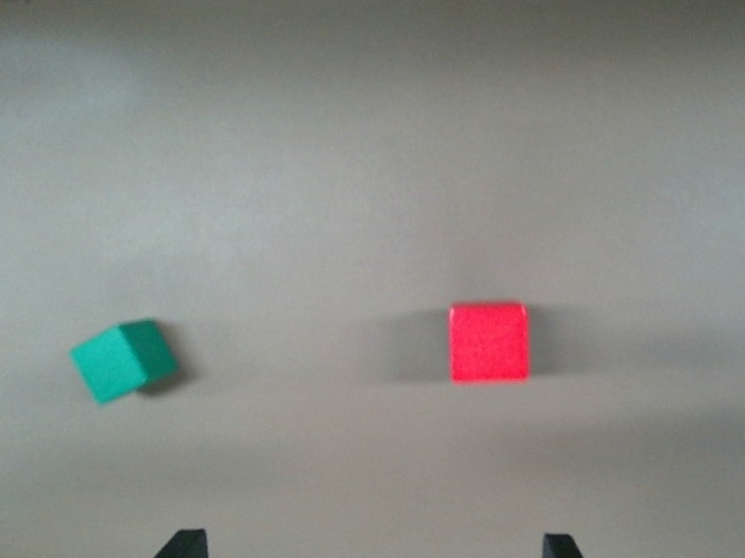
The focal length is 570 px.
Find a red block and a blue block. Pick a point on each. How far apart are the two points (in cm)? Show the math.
Red block: at (489, 334), depth ≈ 39.8 cm
Blue block: at (128, 357), depth ≈ 43.7 cm
Gap across the image ≈ 27.3 cm
Depth gap = 43.7 − 39.8 = 3.9 cm
Straight-line distance = √(gap across the image² + depth gap²) = √(27.3² + 3.9²) = 27.6 cm
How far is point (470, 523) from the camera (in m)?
0.484
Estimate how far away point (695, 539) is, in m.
0.470
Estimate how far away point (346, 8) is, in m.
0.438
